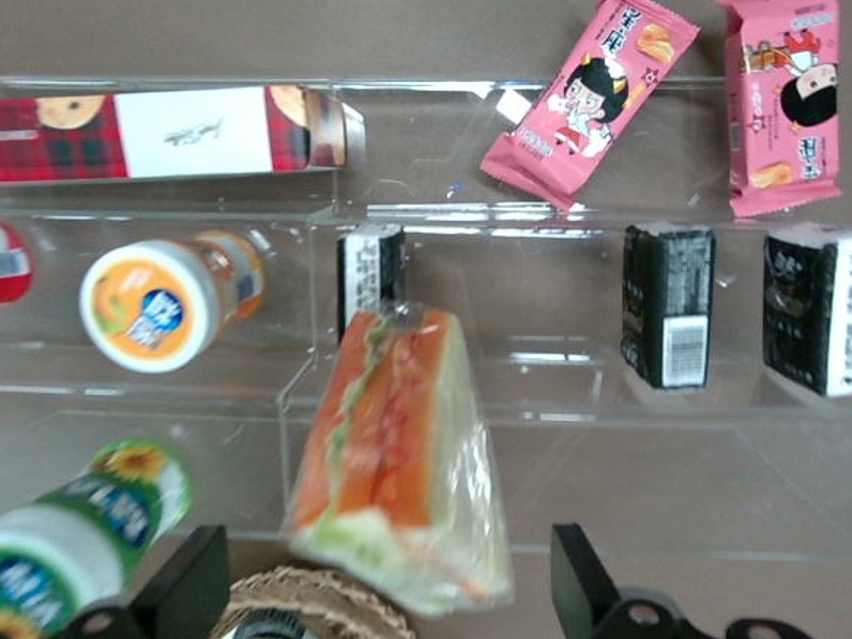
A rangefinder aimed at the pink bars accidentally measured the sandwich instead. Is the resulting reading for the pink bars too low or too high?
too low
Should an alarm that triggers when the pink bars is right of the gripper in the camera view stay silent?
no
If I'm facing the camera, should I look to my left or right of the pink bars to find the sandwich?
right
